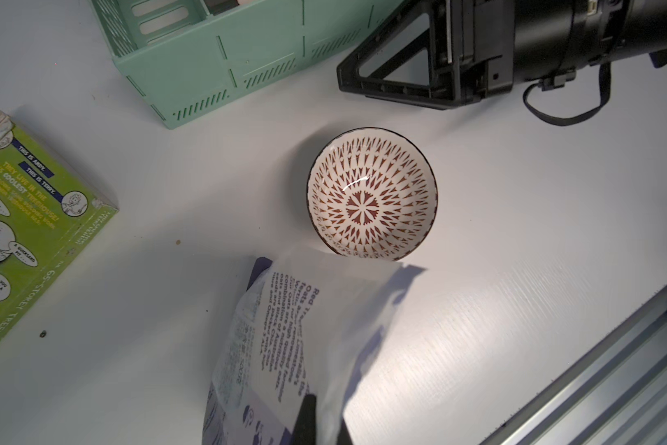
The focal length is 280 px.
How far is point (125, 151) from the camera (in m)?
0.293
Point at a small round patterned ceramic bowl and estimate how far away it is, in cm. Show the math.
Position in the image: (370, 189)
Edge pixels: (307, 186), (437, 199)
Size in the image = √((437 - 307)² + (199 - 186)²) = 131 px
Actual size ≈ 12.1 cm
Distance = focal length · actual size / size in the image = 280 · 12.1 / 131 = 25.9 cm
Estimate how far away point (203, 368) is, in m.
0.267
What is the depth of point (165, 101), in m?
0.260
